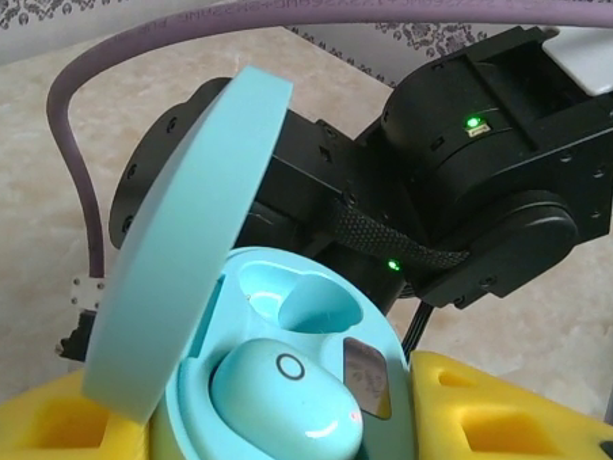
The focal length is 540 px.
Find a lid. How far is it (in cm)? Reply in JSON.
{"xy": [183, 230], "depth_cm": 6.2}
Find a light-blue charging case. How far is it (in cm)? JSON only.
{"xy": [187, 297], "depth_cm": 6.2}
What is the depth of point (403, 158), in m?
0.204
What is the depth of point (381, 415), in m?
0.080
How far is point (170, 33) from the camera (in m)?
0.144
